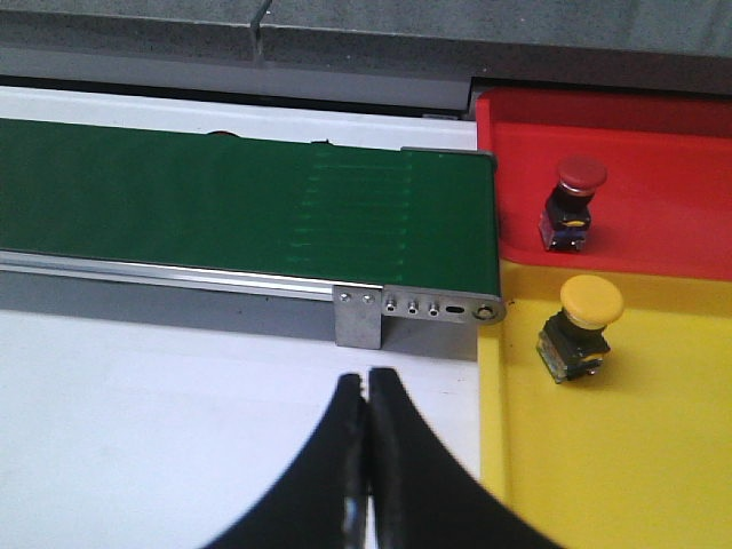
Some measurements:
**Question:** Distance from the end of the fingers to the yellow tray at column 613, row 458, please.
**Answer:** ~11.9 inches

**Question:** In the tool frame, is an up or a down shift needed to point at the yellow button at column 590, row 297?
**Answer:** down

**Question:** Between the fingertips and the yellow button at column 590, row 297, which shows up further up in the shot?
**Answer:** the yellow button at column 590, row 297

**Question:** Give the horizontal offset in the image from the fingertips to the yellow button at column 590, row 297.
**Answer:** right 5.4 inches

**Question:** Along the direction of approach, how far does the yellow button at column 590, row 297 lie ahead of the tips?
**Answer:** ~8.8 inches

